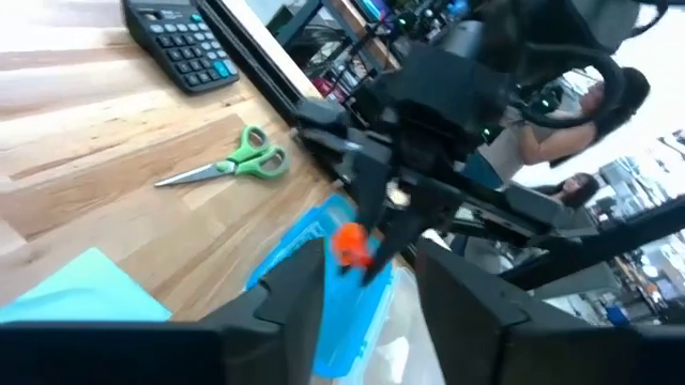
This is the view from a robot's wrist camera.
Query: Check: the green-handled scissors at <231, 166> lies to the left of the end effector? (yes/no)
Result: Yes
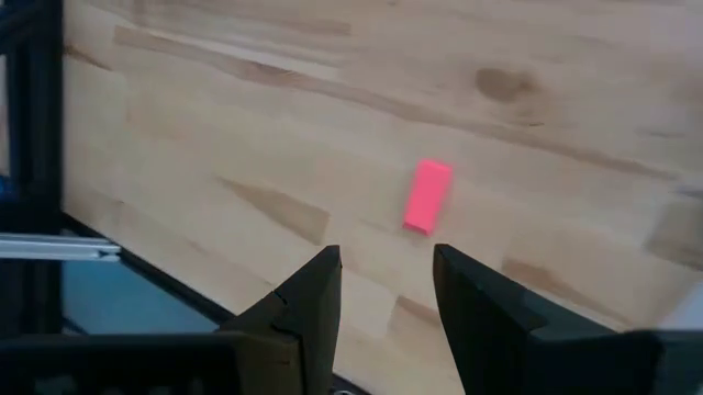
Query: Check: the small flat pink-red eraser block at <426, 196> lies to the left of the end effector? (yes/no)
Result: No
